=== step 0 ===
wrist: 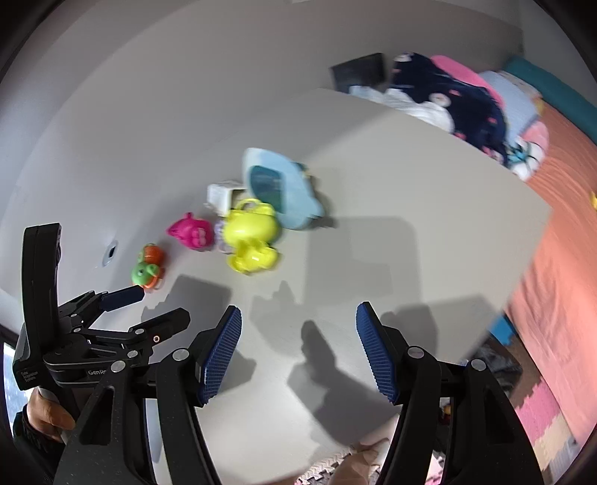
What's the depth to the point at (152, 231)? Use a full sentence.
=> In camera coordinates, the point at (152, 231) has a depth of 12.4 in.
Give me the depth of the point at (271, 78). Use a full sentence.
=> From the lens, the point at (271, 78) is about 13.5 in away.
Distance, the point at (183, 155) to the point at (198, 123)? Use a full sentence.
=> The point at (183, 155) and the point at (198, 123) sit about 2.6 in from each other.
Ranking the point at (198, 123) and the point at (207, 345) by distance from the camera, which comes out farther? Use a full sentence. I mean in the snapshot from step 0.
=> Comparing the point at (198, 123) with the point at (207, 345), the object at greater depth is the point at (198, 123).
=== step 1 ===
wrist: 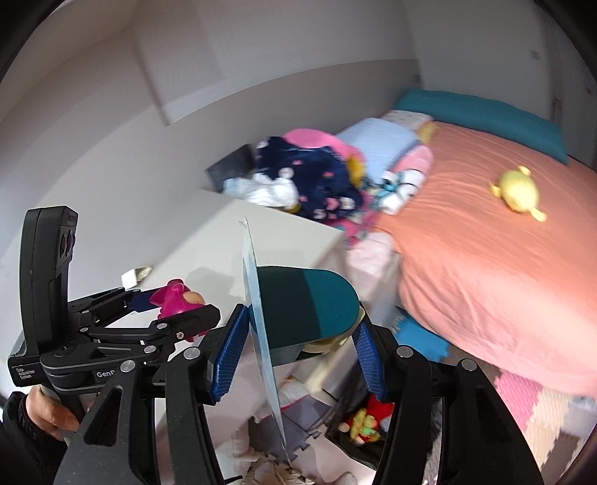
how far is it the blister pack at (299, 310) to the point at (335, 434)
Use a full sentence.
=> As the crow flies, the blister pack at (299, 310) to the point at (335, 434) is 26.2 in.
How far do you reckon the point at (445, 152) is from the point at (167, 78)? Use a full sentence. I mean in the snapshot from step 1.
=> The vector from the point at (445, 152) to the point at (167, 78) has a length of 46.4 in.
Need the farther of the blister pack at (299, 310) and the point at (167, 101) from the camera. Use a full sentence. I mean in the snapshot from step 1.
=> Comparing the blister pack at (299, 310) with the point at (167, 101), the object at greater depth is the point at (167, 101).
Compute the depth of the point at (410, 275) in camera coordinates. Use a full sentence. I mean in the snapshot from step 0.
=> The camera sees the point at (410, 275) at a depth of 6.5 in.
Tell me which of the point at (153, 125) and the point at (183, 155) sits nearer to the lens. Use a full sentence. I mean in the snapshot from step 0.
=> Between the point at (153, 125) and the point at (183, 155), the lens is nearest to the point at (153, 125).
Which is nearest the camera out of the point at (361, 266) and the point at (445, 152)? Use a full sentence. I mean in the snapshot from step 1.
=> Of the point at (445, 152) and the point at (361, 266), the one nearer the lens is the point at (361, 266).
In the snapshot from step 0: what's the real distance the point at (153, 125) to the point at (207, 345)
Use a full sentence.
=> Measured point to point, the point at (153, 125) and the point at (207, 345) are 15.6 in apart.
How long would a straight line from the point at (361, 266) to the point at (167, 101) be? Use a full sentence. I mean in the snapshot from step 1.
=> The real-world distance between the point at (361, 266) and the point at (167, 101) is approximately 27.1 in.
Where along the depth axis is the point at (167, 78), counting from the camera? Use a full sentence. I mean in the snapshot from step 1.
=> The z-distance from the camera to the point at (167, 78) is 15.9 in.
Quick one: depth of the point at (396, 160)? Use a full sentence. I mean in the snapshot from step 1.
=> The camera is separated from the point at (396, 160) by 28.6 in.
